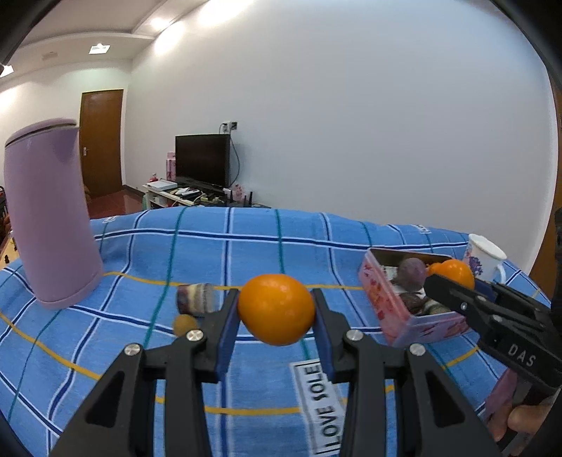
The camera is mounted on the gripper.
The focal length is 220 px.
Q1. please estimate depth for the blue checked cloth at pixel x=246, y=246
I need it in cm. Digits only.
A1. 31.1

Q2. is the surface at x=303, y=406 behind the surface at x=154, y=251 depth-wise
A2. No

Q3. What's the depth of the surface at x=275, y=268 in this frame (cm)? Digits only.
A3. 30.0

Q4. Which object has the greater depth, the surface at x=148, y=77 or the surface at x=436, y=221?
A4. surface at x=148, y=77

